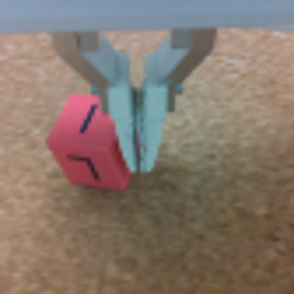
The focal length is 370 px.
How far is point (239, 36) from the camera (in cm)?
26.0
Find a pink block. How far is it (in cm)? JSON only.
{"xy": [82, 141], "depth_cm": 16.6}
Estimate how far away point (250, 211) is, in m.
0.182
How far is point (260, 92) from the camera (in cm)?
22.8
